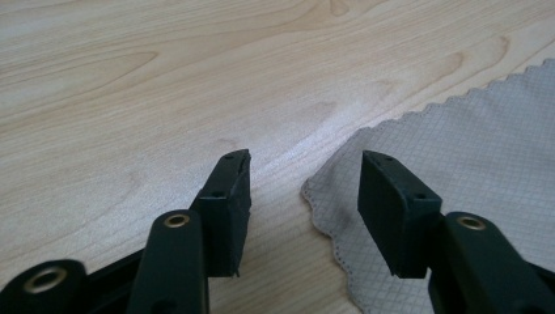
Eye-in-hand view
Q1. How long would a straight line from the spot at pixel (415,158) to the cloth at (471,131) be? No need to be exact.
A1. Close to 0.03 m.

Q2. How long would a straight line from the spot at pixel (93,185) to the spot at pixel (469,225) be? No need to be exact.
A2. Close to 0.13 m.

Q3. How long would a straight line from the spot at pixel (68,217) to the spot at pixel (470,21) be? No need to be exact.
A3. Close to 0.23 m.

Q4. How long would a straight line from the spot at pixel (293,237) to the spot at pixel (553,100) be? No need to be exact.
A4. Close to 0.15 m.

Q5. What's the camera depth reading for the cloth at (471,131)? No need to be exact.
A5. 0.13 m.

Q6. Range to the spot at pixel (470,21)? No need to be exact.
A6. Around 0.17 m.

